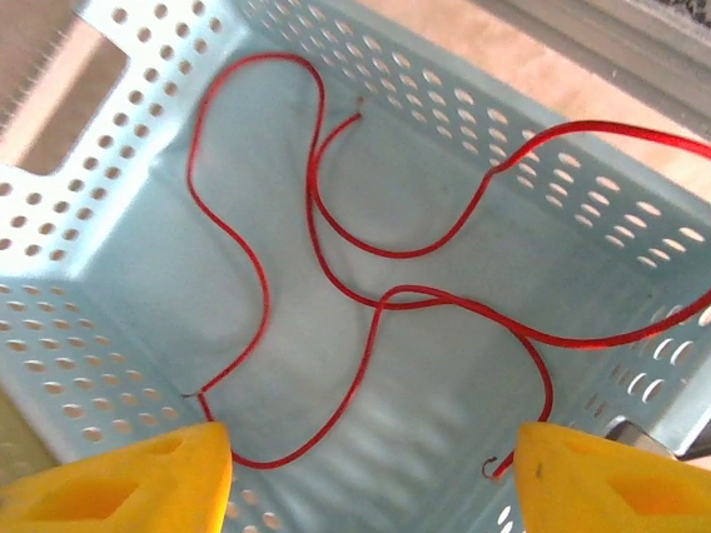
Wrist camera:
Measured from the camera, the blue basket located at column 83, row 205 is 28.4 centimeters away.
Looking through the camera, the spot at column 3, row 441 is about 21.4 centimeters away.
When the spot at column 341, row 498 and the spot at column 606, row 377 are compared by camera distance, the farther is the spot at column 341, row 498.
The distance between the lens and the spot at column 3, row 5 is 36.9 centimeters.
The spot at column 109, row 81 is at a depth of 25.6 centimeters.
The spot at column 386, row 84 lies at roughly 22.7 centimeters from the camera.
Looking through the camera, the spot at column 167, row 29 is about 25.9 centimeters away.
